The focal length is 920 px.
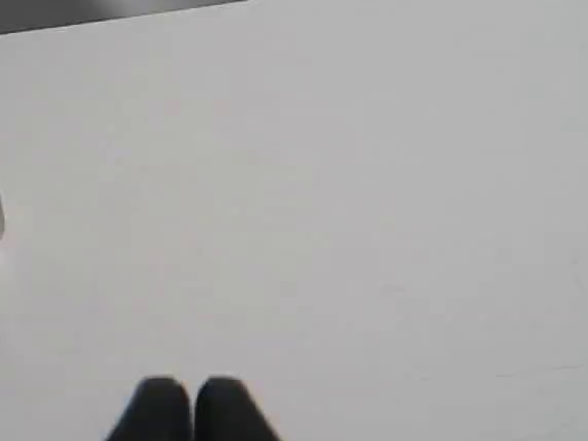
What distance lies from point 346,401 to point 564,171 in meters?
0.193

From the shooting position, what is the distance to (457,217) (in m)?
0.447

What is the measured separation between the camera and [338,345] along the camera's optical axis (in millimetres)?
375

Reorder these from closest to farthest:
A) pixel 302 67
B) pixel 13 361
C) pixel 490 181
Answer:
1. pixel 13 361
2. pixel 490 181
3. pixel 302 67

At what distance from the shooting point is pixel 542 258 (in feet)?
1.380

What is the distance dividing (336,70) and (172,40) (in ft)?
0.404

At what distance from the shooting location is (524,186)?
46.7cm

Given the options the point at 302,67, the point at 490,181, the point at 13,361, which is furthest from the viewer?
the point at 302,67

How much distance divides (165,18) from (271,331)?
0.354 meters

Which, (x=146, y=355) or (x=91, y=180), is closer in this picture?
(x=146, y=355)

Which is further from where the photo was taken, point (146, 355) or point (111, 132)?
point (111, 132)

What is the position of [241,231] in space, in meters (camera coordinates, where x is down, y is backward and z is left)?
(0.005, -0.441, 0.025)

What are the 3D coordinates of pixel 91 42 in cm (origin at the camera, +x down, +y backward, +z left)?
(-12.4, -63.7, 14.1)

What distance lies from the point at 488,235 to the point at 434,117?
113 millimetres

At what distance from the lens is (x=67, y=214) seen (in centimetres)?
45.8

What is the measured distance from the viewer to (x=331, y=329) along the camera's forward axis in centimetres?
38.4

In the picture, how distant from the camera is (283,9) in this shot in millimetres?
665

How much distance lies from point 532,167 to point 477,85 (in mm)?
91

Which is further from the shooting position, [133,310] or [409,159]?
[409,159]

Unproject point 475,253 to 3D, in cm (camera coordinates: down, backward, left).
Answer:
(1.5, -42.4, -8.0)

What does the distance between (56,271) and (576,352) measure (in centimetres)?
22.4

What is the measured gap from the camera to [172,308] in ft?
1.297

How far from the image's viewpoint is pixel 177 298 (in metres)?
0.401
